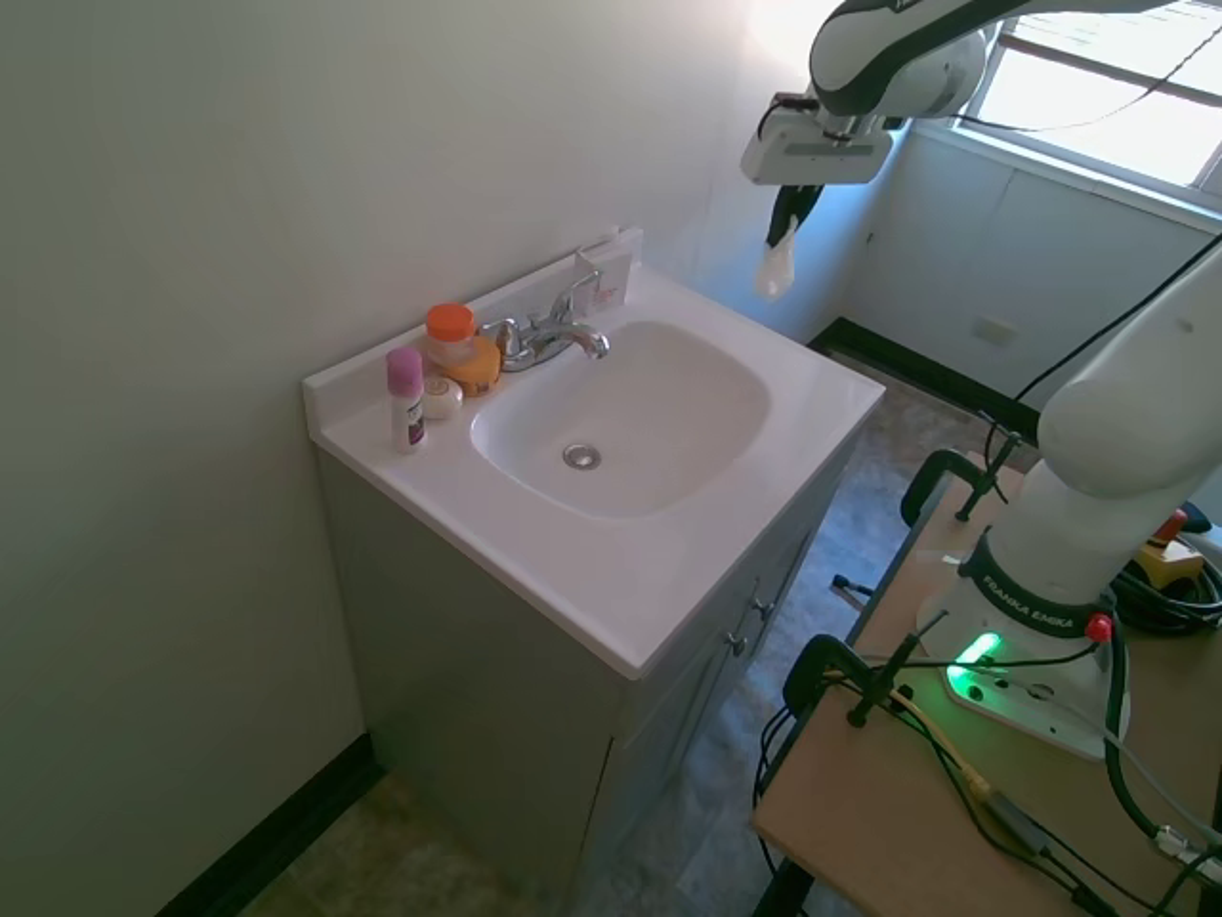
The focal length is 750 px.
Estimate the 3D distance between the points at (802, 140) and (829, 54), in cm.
16.5
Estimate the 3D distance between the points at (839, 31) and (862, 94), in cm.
6.1
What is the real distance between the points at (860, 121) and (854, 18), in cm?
17.0
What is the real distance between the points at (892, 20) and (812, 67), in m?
0.089
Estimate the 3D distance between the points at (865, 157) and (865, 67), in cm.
25.8
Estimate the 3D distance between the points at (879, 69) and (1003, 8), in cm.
10.9
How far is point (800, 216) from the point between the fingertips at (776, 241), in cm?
4.8
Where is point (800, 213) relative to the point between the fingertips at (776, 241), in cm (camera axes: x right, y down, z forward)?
2.3, -2.5, -4.1
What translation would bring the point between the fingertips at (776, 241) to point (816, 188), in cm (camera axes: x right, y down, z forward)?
3.6, -4.9, -6.4
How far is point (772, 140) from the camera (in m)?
0.851
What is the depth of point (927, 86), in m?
0.724
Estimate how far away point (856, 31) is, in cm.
68.6
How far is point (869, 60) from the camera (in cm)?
68.2
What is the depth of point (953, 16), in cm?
61.8
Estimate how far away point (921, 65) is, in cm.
70.6
